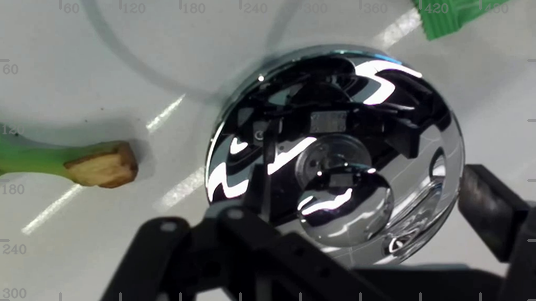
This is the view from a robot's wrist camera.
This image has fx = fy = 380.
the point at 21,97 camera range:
7.3 inches
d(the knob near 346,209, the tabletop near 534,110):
4.2 inches
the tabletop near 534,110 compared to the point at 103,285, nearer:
The tabletop near 534,110
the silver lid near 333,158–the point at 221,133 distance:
2.2 inches
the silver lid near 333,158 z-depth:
7.2 inches
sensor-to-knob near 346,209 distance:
7.4 inches
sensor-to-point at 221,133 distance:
7.3 inches
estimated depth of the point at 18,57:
7.0 inches
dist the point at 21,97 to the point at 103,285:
4.5 inches
